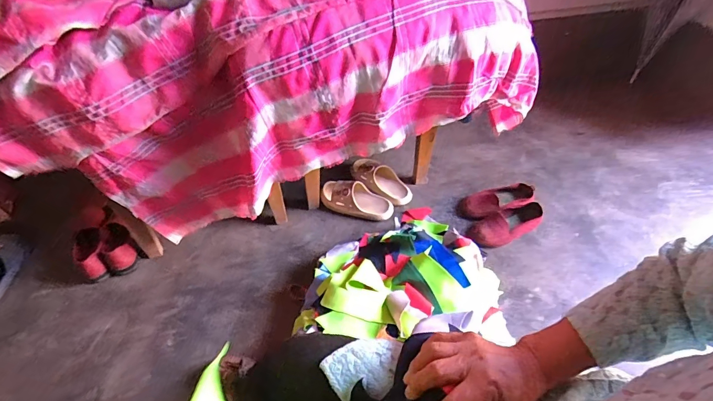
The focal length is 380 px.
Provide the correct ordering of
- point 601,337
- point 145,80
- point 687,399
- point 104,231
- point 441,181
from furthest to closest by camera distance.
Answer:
point 441,181 > point 104,231 > point 145,80 > point 601,337 > point 687,399

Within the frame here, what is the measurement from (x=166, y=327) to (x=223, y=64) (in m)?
0.62

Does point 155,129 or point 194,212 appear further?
point 194,212

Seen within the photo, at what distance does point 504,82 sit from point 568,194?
515mm

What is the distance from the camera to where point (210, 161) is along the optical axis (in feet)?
2.72

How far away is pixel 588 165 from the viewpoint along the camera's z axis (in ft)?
4.15

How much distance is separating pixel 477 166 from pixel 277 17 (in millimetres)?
819

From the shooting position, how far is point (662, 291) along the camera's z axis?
1.193 ft

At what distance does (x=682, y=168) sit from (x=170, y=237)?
1.60 metres

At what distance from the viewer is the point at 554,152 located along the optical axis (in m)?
1.29

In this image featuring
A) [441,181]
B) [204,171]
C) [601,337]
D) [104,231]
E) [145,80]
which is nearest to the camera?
[601,337]

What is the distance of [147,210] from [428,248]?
665 mm

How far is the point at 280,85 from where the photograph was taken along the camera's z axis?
68.3 centimetres

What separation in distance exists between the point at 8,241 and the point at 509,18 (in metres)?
1.30

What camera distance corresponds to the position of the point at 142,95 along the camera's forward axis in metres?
0.69

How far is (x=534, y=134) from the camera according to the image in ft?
4.41

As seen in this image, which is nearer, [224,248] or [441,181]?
[224,248]

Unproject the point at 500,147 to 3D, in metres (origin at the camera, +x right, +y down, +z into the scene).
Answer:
(0.496, -0.181, 1.297)

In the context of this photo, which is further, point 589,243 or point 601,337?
point 589,243

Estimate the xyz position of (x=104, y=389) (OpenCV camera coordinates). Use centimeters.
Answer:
(-52.8, 39.6, 79.0)

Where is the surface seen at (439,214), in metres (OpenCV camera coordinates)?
(0.248, 0.042, 1.132)

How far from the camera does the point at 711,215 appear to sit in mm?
1117

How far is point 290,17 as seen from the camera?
2.123 feet
